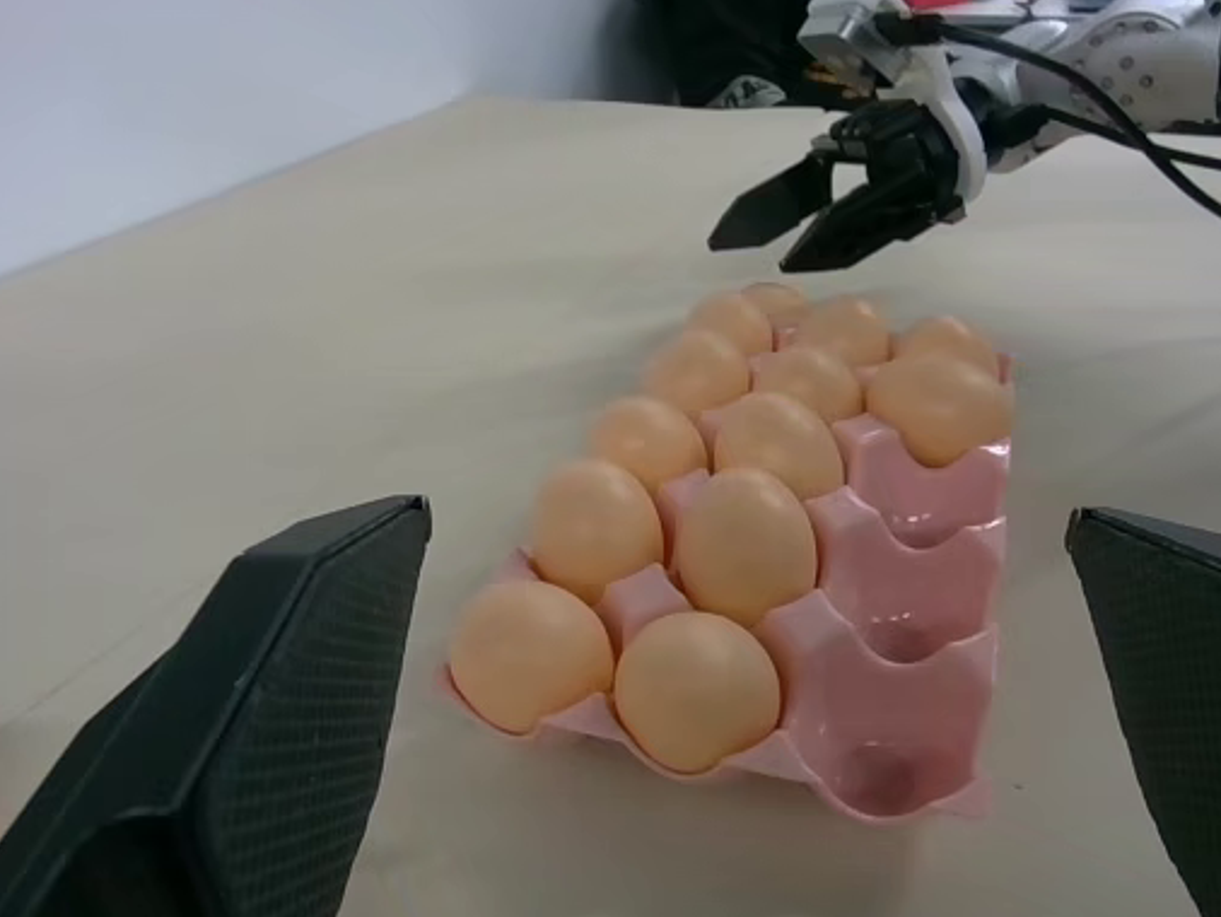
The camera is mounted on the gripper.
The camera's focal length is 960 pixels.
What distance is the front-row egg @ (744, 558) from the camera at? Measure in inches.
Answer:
Roughly 9.9in from the viewpoint.
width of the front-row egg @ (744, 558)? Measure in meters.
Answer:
It measures about 0.038m.
